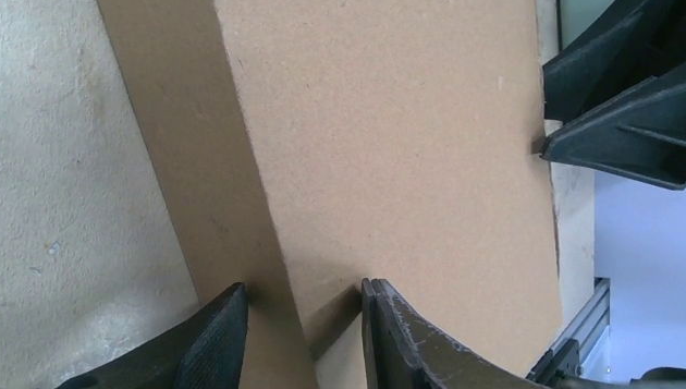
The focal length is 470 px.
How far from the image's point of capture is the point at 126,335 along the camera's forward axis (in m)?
0.153

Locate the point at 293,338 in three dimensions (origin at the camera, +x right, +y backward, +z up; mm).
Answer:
(-15, -138, -43)

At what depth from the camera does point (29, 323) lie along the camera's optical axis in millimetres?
131

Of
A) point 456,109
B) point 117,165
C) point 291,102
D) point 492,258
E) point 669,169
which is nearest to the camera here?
point 291,102

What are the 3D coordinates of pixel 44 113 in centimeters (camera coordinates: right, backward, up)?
(-8.7, -13.5, 2.3)

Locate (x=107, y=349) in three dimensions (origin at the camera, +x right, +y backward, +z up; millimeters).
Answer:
(-77, -148, -50)

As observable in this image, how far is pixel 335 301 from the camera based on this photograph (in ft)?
0.465

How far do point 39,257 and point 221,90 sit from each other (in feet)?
0.245

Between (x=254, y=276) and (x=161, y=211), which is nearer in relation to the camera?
(x=254, y=276)

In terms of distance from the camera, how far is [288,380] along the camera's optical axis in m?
0.149

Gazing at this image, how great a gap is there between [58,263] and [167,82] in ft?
0.208

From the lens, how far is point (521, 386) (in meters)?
0.070

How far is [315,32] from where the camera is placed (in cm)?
13.2

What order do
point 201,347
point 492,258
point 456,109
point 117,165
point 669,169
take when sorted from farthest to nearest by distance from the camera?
point 669,169 → point 492,258 → point 456,109 → point 117,165 → point 201,347

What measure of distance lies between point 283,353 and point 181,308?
4.8 centimetres

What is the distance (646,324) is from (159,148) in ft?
2.520

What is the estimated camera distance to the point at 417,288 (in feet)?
0.564

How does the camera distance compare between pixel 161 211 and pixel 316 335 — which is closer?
pixel 316 335

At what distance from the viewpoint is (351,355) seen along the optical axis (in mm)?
147

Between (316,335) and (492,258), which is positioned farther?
(492,258)

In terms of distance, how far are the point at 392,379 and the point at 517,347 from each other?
169 mm

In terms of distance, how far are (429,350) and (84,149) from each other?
11.9cm

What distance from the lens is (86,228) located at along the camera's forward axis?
14.4 centimetres
